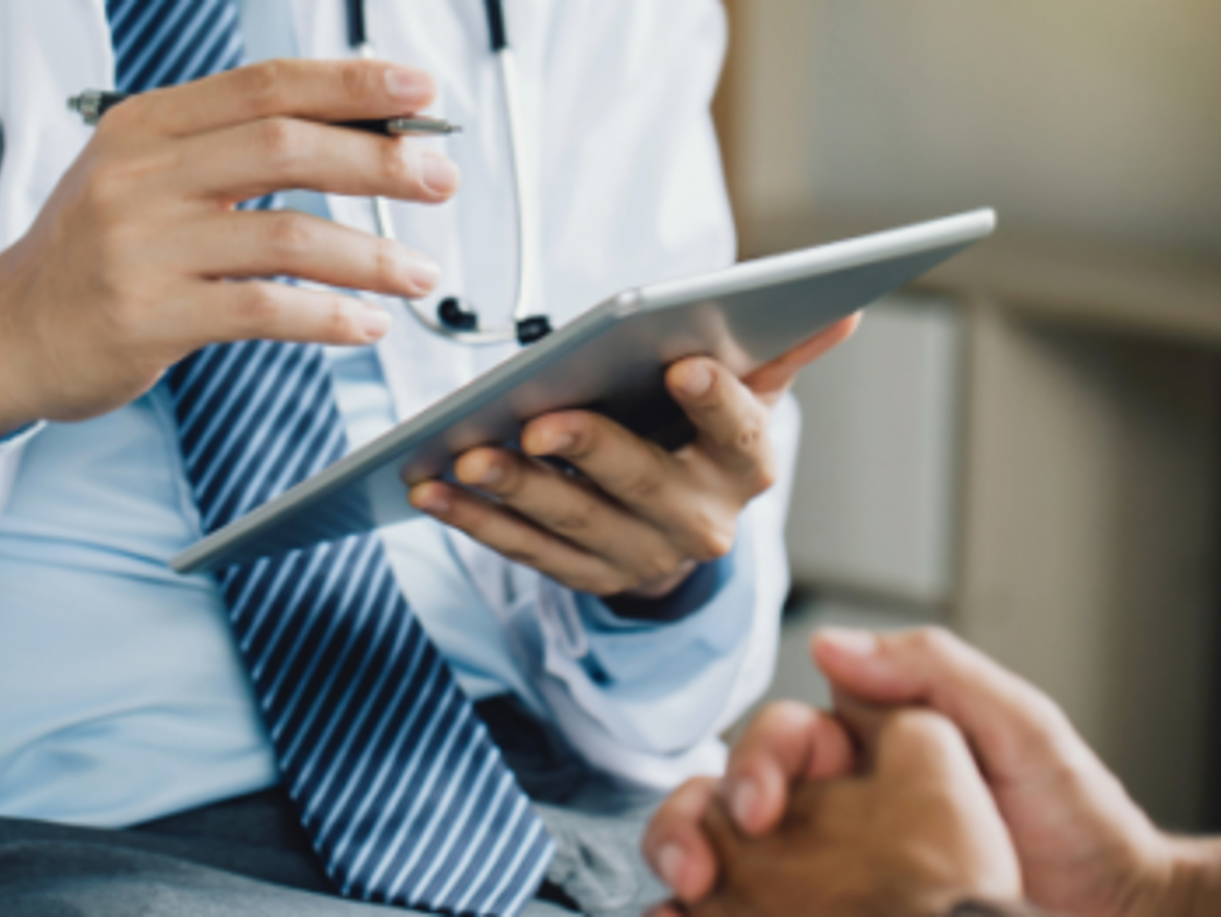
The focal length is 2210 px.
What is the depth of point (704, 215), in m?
0.934
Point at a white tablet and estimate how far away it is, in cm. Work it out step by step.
Pixel: (600, 379)
Edges: (173, 561), (991, 211)
Size in the image = √((991 - 173)² + (561 - 211)²) = 890 px
Real size ≈ 26.0 cm
Depth = focal length · real size / size in the image = 2210 · 26.0 / 890 = 64.6 cm
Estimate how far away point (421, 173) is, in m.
0.655
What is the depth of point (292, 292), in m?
0.652
